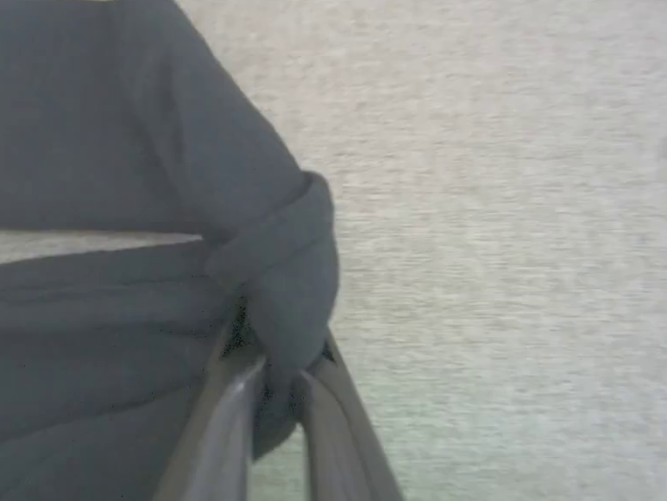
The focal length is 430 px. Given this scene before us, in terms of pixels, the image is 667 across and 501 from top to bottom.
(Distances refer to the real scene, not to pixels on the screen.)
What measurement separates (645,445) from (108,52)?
0.699 ft

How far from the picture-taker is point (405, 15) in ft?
0.547

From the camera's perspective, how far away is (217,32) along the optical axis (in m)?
0.153

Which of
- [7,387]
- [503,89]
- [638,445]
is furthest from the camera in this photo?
[503,89]

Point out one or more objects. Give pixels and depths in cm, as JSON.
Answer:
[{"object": "garment", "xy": [36, 352], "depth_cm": 11.4}]

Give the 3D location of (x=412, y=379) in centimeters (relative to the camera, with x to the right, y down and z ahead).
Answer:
(2.3, 3.7, 12.8)

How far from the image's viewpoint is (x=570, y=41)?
0.175 metres

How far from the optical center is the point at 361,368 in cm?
12.7

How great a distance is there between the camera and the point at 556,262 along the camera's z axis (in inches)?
5.77

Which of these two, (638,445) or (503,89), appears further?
(503,89)

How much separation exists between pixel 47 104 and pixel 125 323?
0.083 m

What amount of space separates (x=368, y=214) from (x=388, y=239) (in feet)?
0.034

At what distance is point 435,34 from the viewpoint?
6.52 inches

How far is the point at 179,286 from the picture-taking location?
0.125 m

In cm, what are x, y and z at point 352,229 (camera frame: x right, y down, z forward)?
(0.6, -0.7, 13.8)

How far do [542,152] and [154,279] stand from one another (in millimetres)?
136

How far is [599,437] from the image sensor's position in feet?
0.441

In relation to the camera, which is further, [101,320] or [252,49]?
[252,49]
